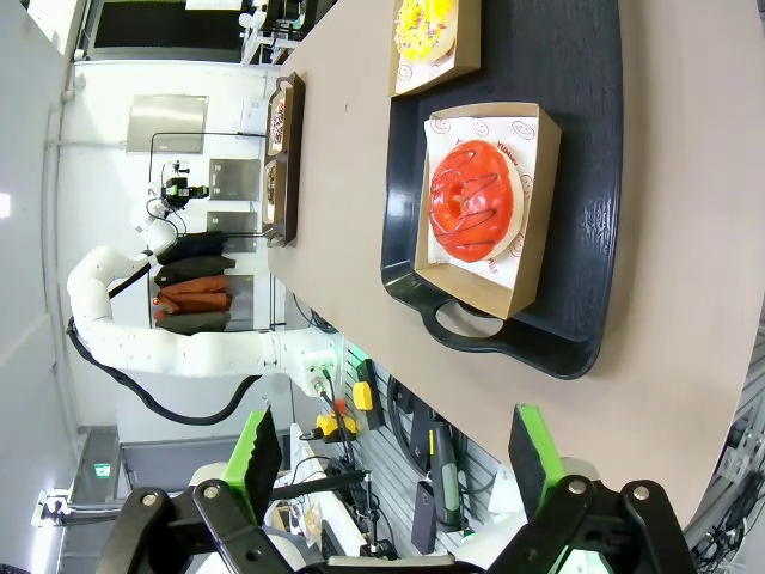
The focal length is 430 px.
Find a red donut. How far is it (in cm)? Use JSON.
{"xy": [476, 190], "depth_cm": 30.0}
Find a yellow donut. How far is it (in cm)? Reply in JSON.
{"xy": [426, 23], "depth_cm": 35.0}
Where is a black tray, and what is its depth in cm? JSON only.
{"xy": [551, 53], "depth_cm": 26.6}
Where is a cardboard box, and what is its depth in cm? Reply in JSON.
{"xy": [495, 299], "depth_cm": 31.4}
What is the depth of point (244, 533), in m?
0.078
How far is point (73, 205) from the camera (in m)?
3.615
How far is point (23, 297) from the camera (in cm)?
285.1
